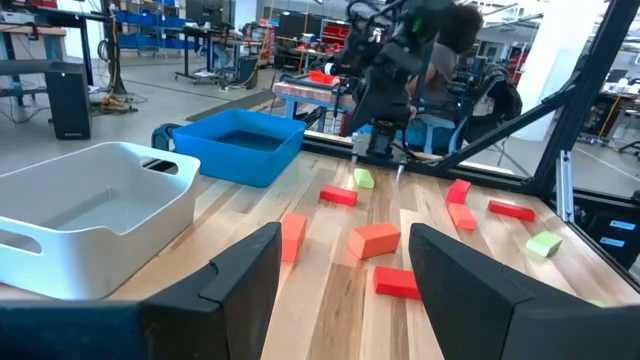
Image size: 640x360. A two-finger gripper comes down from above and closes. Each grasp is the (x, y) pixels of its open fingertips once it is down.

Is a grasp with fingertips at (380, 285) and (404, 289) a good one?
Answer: No

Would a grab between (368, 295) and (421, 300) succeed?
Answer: No

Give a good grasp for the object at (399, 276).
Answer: [[364, 280], [415, 288]]

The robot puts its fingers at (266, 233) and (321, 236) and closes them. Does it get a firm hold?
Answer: Yes

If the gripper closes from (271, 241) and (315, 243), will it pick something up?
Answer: Yes

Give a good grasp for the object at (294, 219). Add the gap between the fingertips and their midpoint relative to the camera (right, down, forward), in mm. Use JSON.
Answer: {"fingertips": [[276, 241], [310, 243]], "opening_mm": 43, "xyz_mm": [-36, 74, 407]}

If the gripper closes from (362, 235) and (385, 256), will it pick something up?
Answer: Yes

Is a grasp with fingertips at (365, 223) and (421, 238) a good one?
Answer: No

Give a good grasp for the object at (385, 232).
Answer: [[343, 242], [401, 245]]

